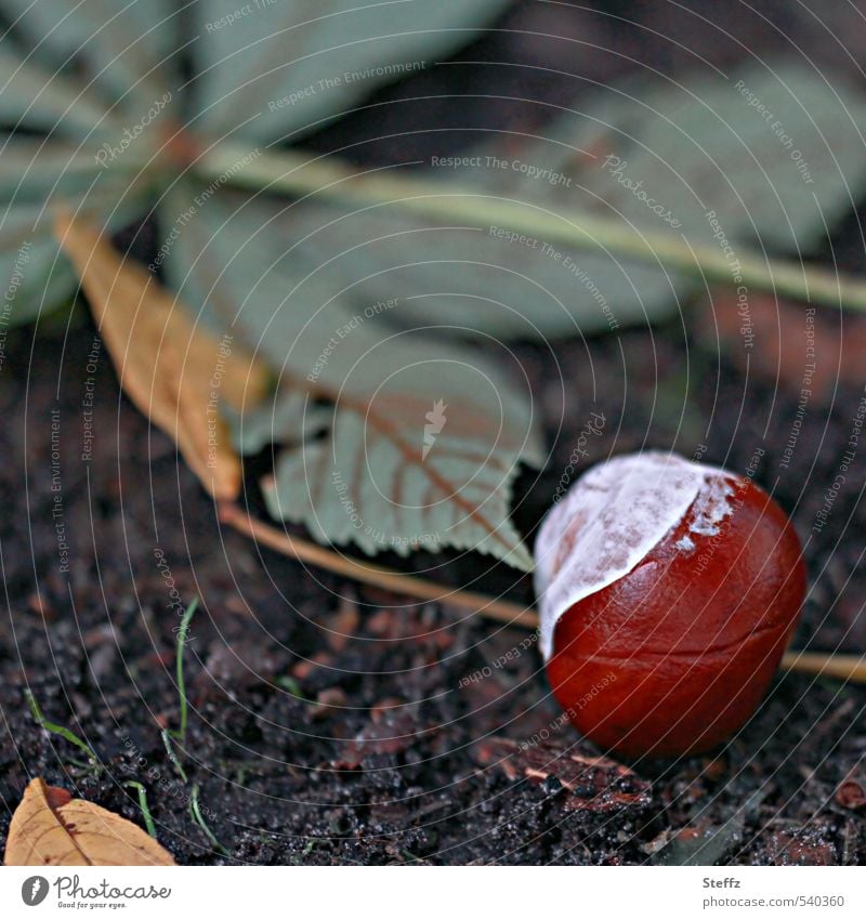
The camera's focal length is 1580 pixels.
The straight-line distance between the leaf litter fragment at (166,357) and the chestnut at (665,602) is 2.7 inches.
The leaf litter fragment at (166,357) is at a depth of 7.5 inches.
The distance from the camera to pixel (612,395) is 8.2 inches.
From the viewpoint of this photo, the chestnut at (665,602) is 6.4 inches away.
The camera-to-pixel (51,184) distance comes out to 7.9 inches.
